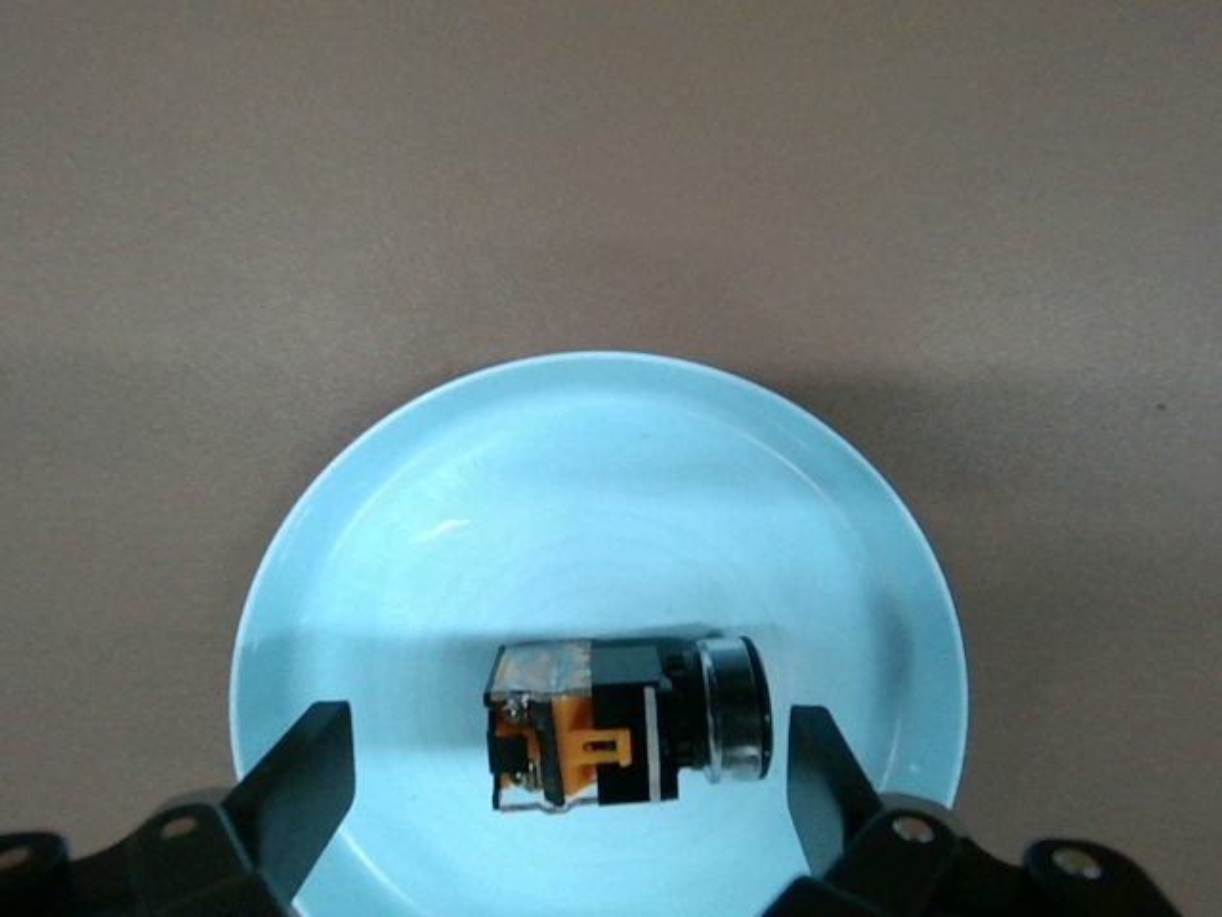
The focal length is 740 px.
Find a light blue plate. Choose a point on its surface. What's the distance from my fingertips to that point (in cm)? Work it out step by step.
Where the fingertips would meet: at (570, 746), depth ≈ 16.4 cm
Light blue plate: at (569, 495), depth ≈ 19.2 cm
Forward = object depth - fingertip depth = 19.2 - 16.4 = 2.8 cm
Right of the fingertips ≈ -0.2 cm
Down from the fingertips ≈ -5.5 cm
Total distance = √(forward² + right² + down²) = √(2.8² + (-0.2)² + (-5.5)²) = 6.2 cm
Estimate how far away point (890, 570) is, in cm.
19.0
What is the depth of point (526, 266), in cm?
19.2
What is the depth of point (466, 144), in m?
0.189
